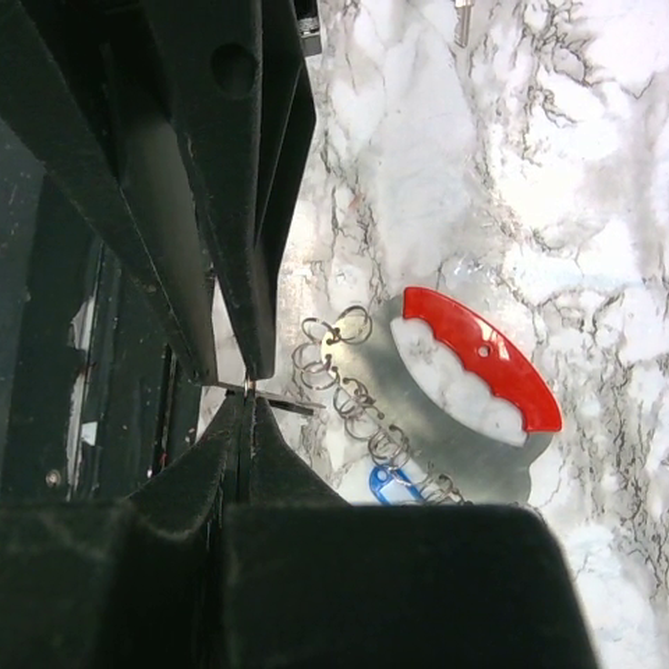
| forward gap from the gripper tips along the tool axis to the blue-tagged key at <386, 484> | 0.063m |
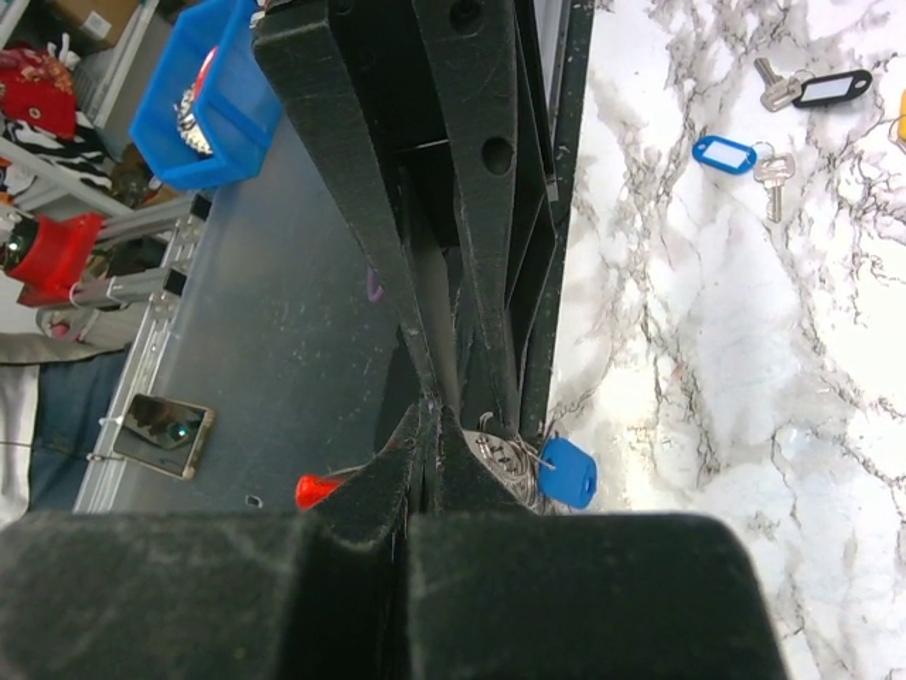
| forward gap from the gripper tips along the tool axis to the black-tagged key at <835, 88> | 0.286m |
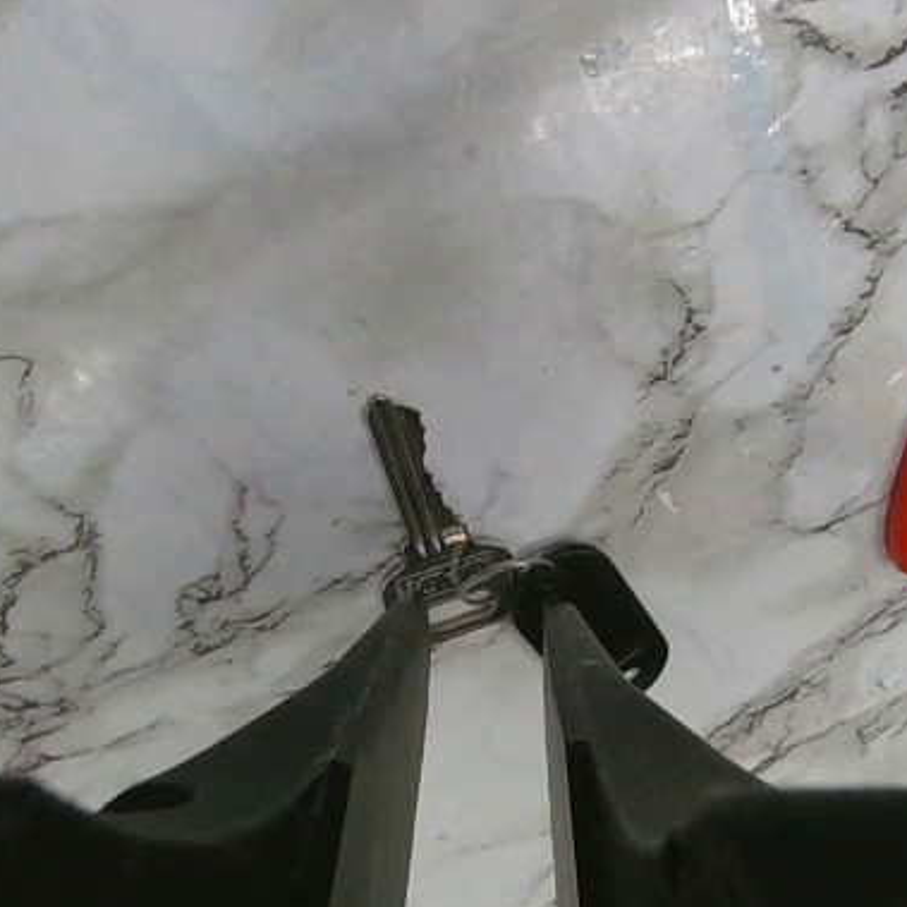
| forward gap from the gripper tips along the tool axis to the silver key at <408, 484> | 0.022m |
